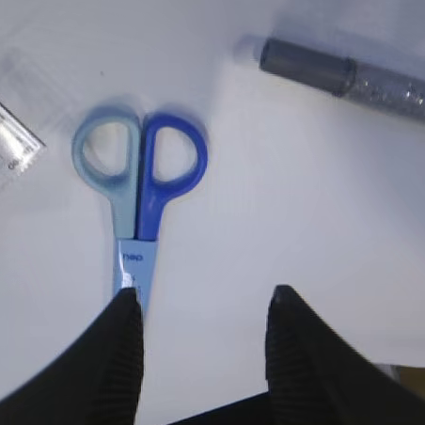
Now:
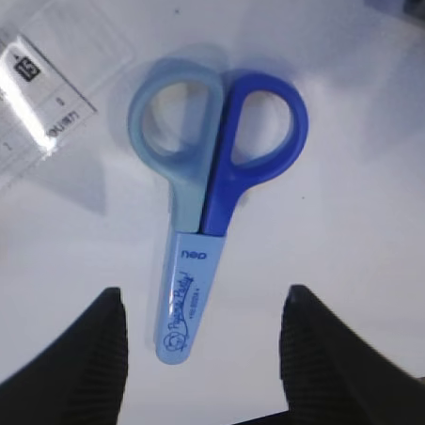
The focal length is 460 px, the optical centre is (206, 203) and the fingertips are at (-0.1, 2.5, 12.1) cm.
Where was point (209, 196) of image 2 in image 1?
[139, 209]
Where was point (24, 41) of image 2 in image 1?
out of view
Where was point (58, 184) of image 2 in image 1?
[24, 204]
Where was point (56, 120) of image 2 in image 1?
[17, 153]
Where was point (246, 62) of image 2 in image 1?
[156, 107]
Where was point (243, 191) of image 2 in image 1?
[165, 203]
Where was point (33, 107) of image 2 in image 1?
[0, 144]
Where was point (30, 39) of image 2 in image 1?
out of view
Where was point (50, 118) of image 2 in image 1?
[13, 151]
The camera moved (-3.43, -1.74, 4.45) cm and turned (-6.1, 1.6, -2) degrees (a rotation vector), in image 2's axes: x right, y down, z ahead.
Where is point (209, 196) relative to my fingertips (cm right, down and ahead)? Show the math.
Same point in image 1: (139, 209)
Lens distortion: small
With the camera's turn undone = (139, 209) rotated by (6.1, -1.6, 2) degrees = (126, 157)
Disparity in x = 126 - 209 = -83 px
Pixels from centre = 126 - 206 = -80 px
Depth = (focal length * move right - pixels from centre * move ahead) / disparity = (460 * (-3.43) - (-80) * 4.45) / (-83) = (-1577.8 - (-356)) / (-83) = -1221.8 / (-83) = 14.7 cm
Right of the camera = (x - centre x) * depth / focal length = (209 - 206) * 14.7 / 460 = 0.1 cm
Down from the camera = (y - centre y) * depth / focal length = (196 - 203) * 14.7 / 460 = -0.2 cm
From the fingertips = (right, down, depth) - fingertips = (0.1, -0.2, 14.7) - (-0.1, 2.5, 12.1) = (0.2, -2.7, 2.6) cm
Between the fingers? no
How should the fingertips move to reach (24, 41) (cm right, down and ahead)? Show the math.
Same point in image 1: out of view, so can't triangulate
Depth by eye: about 11.2 cm
Right of the camera = (x - centre x) * depth / focal length = (24 - 206) * 11.2 / 460 = -4.4 cm
Down from the camera = (y - centre y) * depth / focal length = (41 - 203) * 11.2 / 460 = -3.9 cm
From the fingertips = (right, down, depth) - fingertips = (-4.4, -3.9, 11.2) - (-0.1, 2.5, 12.1) = (-4.3, -6.4, -0.9) cm
Between the fingers? no
